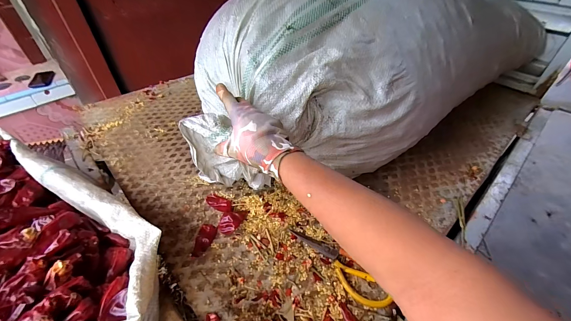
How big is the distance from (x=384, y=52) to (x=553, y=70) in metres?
0.66

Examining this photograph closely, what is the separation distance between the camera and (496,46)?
56.4 cm

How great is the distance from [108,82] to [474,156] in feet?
4.28

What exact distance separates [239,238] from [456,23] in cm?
56.3

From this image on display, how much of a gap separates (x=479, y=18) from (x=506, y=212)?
0.86m

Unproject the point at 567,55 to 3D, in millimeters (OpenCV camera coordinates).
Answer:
(730, -273, 668)

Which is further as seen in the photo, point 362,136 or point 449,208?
point 449,208

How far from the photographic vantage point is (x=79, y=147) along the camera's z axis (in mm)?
612

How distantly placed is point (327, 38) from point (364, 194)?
0.27 m

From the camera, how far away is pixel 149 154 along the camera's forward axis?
1.988ft

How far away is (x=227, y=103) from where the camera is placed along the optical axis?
14.01 inches

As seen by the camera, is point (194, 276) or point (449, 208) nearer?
point (194, 276)

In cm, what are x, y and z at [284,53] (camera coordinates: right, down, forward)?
(-0.1, -15.9, 38.5)

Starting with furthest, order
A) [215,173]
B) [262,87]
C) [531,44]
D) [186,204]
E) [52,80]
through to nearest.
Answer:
1. [52,80]
2. [531,44]
3. [186,204]
4. [215,173]
5. [262,87]

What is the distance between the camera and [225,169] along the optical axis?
0.46 meters

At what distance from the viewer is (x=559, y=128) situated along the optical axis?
1.18 m

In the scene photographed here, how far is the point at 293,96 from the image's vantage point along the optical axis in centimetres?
38.2

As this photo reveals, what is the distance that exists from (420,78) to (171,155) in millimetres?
539

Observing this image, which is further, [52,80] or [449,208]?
[52,80]

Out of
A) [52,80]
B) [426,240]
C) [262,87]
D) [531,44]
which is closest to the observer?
[426,240]

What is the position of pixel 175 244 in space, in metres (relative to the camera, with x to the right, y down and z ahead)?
(-0.191, 0.146, 0.447)

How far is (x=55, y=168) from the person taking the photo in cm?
43.5

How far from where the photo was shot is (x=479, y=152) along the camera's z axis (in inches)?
24.68
